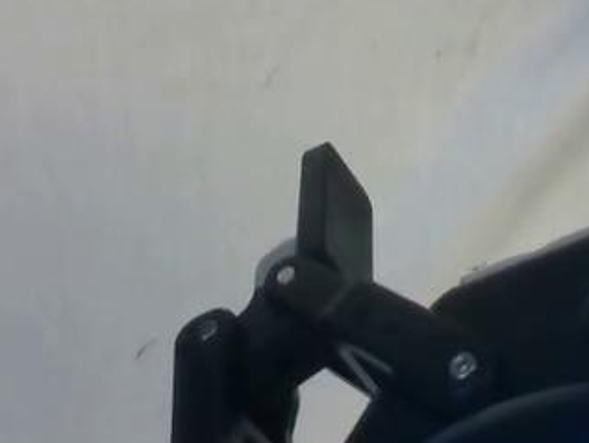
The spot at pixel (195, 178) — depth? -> 59.3 centimetres
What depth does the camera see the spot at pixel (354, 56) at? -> 55.9 centimetres
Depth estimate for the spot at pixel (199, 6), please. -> 54.8 centimetres
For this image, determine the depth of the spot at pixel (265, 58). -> 56.0 centimetres
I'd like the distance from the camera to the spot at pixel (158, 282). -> 62.3 centimetres
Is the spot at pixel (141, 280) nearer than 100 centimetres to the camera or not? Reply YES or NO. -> YES
